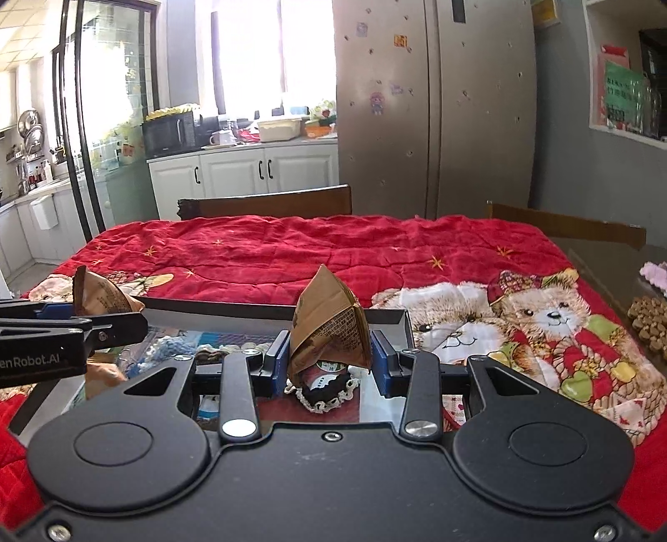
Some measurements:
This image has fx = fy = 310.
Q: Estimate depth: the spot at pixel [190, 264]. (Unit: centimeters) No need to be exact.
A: 44 cm
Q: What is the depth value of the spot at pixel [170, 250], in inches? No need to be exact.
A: 19 in
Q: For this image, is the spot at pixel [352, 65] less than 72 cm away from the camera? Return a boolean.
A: false
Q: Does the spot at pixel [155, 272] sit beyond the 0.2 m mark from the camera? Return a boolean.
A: true
